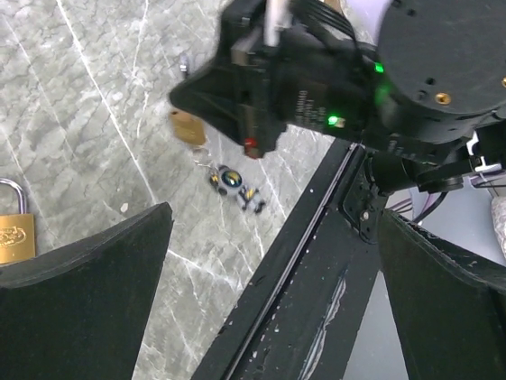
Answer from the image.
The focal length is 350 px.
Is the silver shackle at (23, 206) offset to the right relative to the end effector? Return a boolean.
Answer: false
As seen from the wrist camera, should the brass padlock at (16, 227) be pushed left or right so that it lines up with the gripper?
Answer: right
